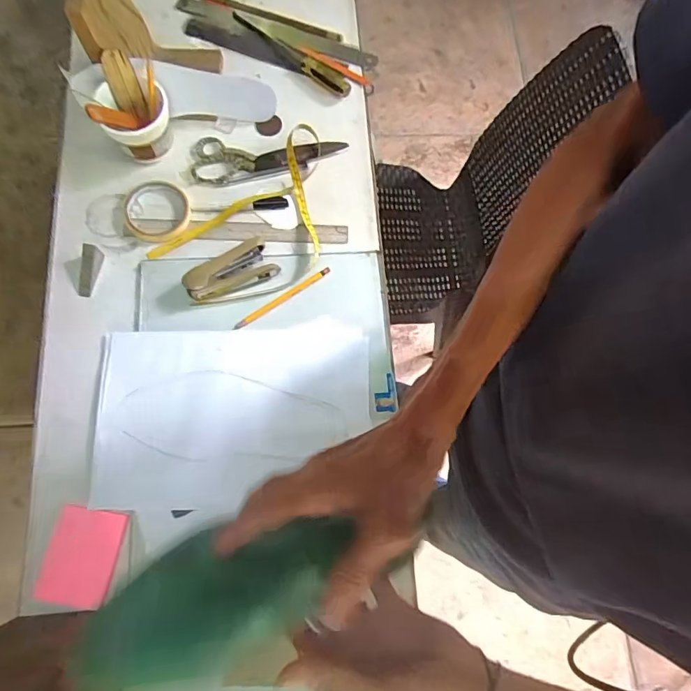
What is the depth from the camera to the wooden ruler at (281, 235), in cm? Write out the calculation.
Edge pixels: (208, 231), (348, 235)
Real size across the view ≈ 19.2 cm
Apparent size = √((348 − 208)² + (235 − 231)²) = 140 px
Focal length ≈ 470 px
Depth = focal length × real size / apparent size = 470 × 19.2 / 140 = 64.5 cm
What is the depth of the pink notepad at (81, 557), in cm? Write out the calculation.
Edge pixels: (95, 509), (66, 607)
Real size across the view ≈ 11.4 cm
Apparent size = √((95 − 66)² + (607 − 509)²) = 102 px
Depth = focal length × real size / apparent size = 470 × 11.4 / 102 = 52.5 cm
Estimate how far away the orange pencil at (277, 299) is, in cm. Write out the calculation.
Edge pixels: (235, 329), (329, 268)
Real size across the view ≈ 14.8 cm
Apparent size = √((329 − 235)² + (329 − 268)²) = 112 px
Depth = focal length × real size / apparent size = 470 × 14.8 / 112 = 62.1 cm
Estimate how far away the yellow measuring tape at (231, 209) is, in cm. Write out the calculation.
Edge pixels: (146, 253), (320, 252)
Real size across the view ≈ 23.6 cm
Apparent size = √((320 − 146)² + (253 − 252)²) = 174 px
Depth = focal length × real size / apparent size = 470 × 23.6 / 174 = 63.7 cm
